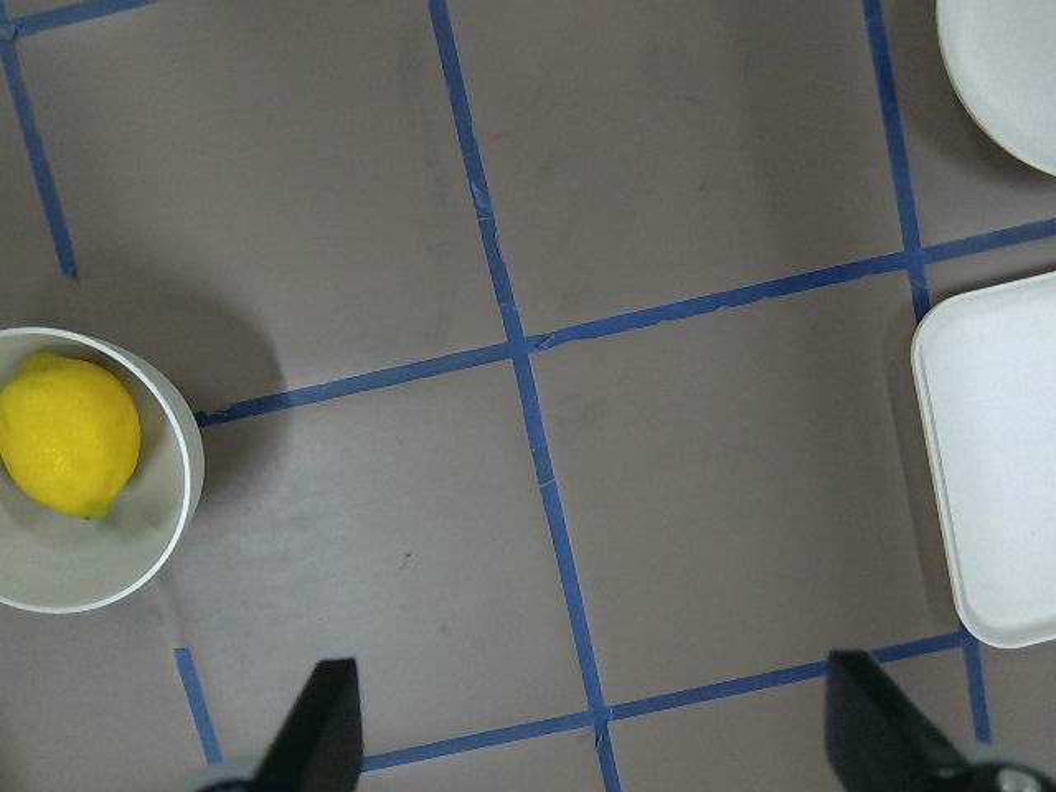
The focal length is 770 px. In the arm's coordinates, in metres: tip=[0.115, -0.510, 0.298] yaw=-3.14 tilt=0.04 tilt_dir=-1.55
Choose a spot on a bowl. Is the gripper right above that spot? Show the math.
Bowl: pixel (63, 565)
Where the gripper would land: (553, 456)
Gap right in the picture ~ -0.279 m
Gap up in the picture ~ -0.052 m
Picture right, in the arm's axes = (cos(yaw), sin(yaw)) = (cos(-3.14), sin(-3.14)) = (-1.000, -0.002)
Picture up, in the arm's axes = (-sin(yaw), cos(yaw)) = (0.002, -1.000)
Move = gap right * picture right + gap up * picture up = -0.279 * (-1.000, -0.002) + (-0.052) * (0.002, -1.000) = (0.279, 0.053) m
New position = tip + move = (0.115, -0.510) + (0.279, 0.053) = (0.394, -0.457) m
Length of the move = sqrt(0.279**2 + 0.053**2) = 0.284 m
Lined up (within 0.02 m)? 0.284 >= 0.02, so no
